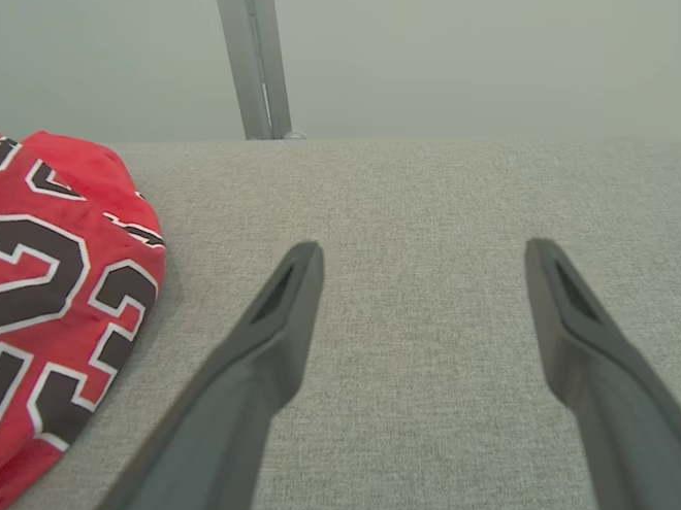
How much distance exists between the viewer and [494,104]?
2.390 feet

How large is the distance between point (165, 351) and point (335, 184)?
17.7 centimetres

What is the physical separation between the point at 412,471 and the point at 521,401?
58 mm

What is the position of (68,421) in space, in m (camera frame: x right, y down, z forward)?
(-0.107, 0.066, 0.220)

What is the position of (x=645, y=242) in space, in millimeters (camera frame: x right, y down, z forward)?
(193, -7, 303)

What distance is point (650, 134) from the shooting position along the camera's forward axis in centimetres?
72.0

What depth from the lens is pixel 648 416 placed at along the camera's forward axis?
6.4 centimetres

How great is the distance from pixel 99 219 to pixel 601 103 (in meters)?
0.71

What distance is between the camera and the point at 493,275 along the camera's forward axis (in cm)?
28.5

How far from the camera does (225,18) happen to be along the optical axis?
0.69 m

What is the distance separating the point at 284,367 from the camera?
86 millimetres

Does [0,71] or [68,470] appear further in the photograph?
[0,71]

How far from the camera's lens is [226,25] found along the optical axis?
2.302ft

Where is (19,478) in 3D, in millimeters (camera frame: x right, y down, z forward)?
(-119, 83, 208)

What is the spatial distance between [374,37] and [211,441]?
2.328ft

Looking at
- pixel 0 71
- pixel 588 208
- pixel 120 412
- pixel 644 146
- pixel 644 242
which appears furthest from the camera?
pixel 0 71

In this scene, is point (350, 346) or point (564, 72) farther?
point (564, 72)

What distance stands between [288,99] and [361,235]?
0.50 m

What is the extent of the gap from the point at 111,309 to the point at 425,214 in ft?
0.63

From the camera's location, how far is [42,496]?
0.692 ft

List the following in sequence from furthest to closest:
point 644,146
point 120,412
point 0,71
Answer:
point 0,71 → point 644,146 → point 120,412

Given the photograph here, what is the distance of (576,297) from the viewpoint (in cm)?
8.8

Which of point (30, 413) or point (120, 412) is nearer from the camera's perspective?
point (30, 413)
